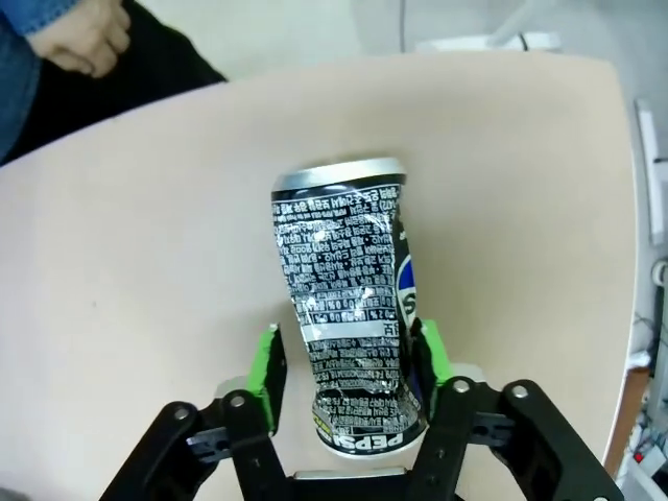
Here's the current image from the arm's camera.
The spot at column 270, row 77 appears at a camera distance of 15 centimetres.
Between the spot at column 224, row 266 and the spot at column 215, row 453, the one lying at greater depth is the spot at column 224, row 266.
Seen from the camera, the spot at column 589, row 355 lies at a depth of 17 centimetres.
